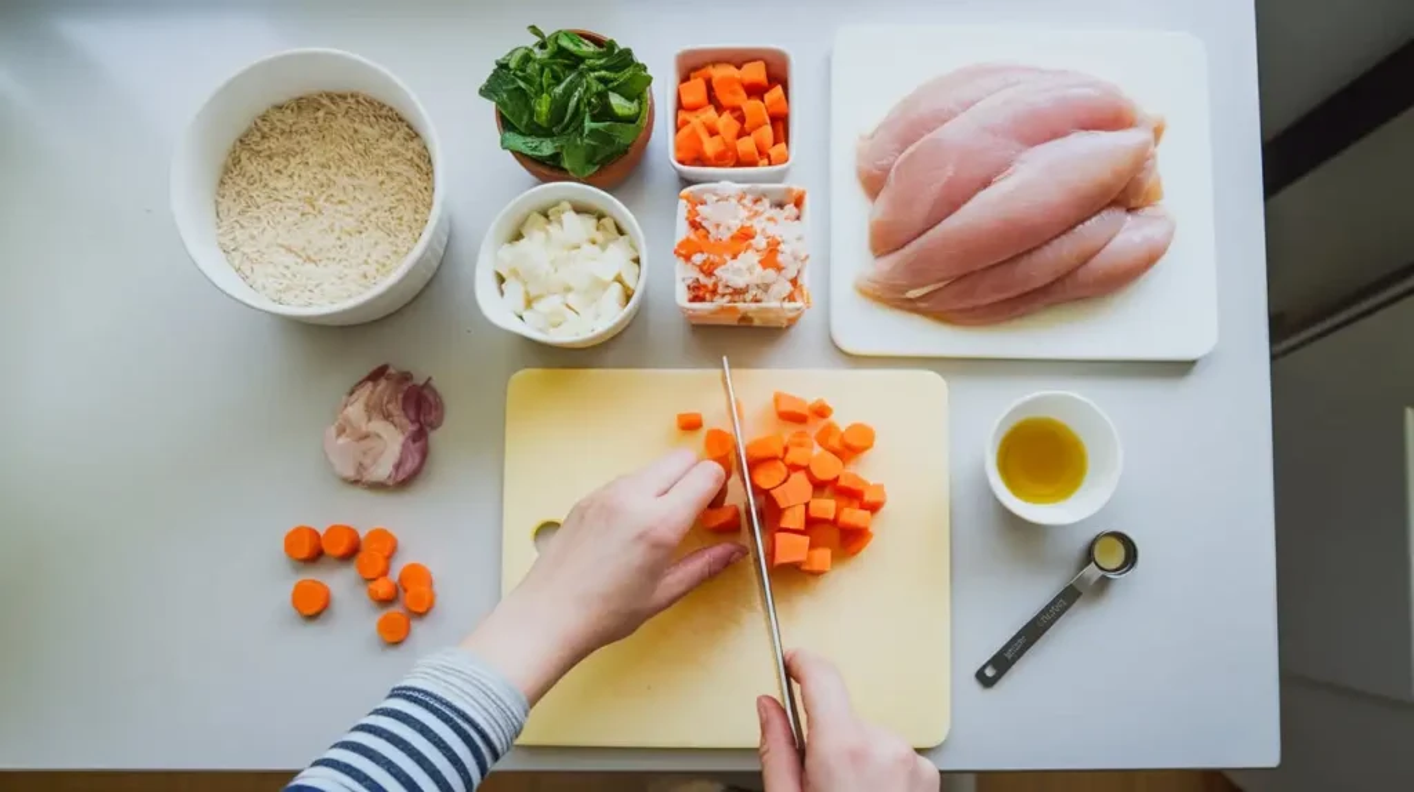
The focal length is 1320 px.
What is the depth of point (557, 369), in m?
0.943
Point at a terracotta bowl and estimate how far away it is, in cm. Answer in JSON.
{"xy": [605, 170], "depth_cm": 91.7}
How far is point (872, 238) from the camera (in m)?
0.945
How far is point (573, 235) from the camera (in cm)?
89.0
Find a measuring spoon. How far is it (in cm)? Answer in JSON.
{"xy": [1099, 566], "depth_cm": 91.6}
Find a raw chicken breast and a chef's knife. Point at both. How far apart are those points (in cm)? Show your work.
Raw chicken breast: pixel (1014, 211), depth ≈ 90.8 cm
Chef's knife: pixel (761, 562), depth ≈ 88.0 cm
Gap in the image plane ≈ 29.5 cm
Depth gap = 90.8 − 88.0 = 2.8 cm
Total distance = √(gap in the image plane² + depth gap²) = √(29.5² + 2.8²) = 29.6 cm
